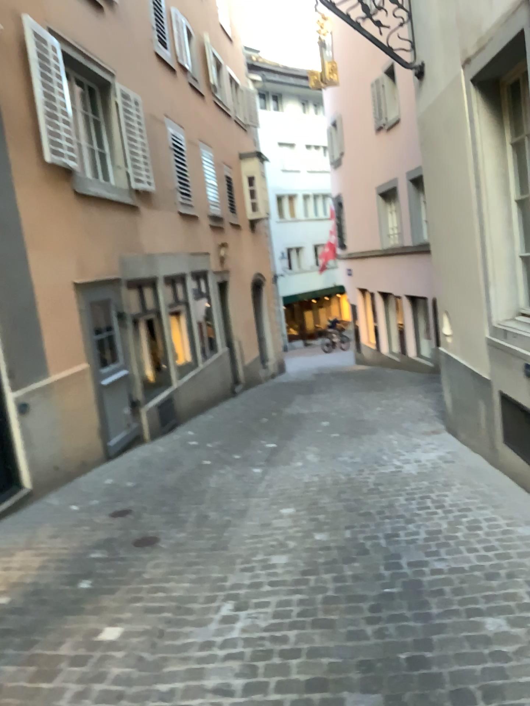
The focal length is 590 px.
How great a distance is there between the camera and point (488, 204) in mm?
4223

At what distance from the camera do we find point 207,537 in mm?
3867

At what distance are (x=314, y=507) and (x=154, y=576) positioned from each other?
135 cm

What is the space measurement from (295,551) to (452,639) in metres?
1.26

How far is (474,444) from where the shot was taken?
4938 mm

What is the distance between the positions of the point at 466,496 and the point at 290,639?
199 cm

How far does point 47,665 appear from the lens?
2512mm

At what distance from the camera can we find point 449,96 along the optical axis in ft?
14.5

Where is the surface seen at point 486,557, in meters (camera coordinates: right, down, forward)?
(1.13, 1.08, 3.01)

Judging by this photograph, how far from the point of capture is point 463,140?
168 inches

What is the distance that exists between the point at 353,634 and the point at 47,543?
2.43 metres

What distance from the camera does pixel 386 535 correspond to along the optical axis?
3.50m

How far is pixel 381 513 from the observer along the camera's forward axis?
3.91 metres

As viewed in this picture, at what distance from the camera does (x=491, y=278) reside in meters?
4.30

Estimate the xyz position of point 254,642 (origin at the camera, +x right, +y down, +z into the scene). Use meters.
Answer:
(-0.04, 1.25, 2.48)

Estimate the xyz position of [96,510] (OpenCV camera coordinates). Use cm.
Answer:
(-133, 131, 468)

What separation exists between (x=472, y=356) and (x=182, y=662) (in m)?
3.29
